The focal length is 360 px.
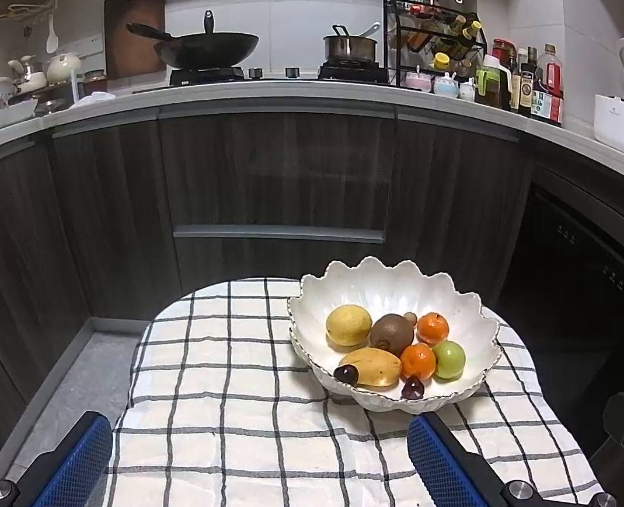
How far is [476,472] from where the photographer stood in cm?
7.2

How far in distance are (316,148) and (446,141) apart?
1.110ft

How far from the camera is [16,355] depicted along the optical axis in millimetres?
697

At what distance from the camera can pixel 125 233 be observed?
0.967 m

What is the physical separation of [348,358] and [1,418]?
898mm

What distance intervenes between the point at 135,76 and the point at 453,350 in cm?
148.2

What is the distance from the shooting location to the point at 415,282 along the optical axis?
558 mm

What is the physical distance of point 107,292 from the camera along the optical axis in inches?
41.79

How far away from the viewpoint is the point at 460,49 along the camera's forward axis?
43.00 inches

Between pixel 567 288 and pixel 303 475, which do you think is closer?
pixel 303 475

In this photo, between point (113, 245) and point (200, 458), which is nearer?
point (200, 458)

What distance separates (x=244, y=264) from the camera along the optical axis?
3.347 ft

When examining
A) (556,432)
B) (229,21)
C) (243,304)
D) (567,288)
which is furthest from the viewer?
(229,21)

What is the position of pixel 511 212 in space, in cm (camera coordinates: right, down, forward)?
(58.7, -14.1, 93.6)

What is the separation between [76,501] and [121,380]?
3.616 feet

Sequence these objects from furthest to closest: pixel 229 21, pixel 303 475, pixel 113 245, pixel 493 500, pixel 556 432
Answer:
pixel 229 21 → pixel 113 245 → pixel 556 432 → pixel 303 475 → pixel 493 500

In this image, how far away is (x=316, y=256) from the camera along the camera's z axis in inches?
39.85

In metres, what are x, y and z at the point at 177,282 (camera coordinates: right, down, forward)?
(-0.411, 0.084, 1.047)

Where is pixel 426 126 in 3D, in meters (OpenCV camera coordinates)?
(0.295, -0.328, 0.845)

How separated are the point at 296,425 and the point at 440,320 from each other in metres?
0.249

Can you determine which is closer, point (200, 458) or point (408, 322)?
point (200, 458)

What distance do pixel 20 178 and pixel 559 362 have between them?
1.454 metres

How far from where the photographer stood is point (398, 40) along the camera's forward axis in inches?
42.32
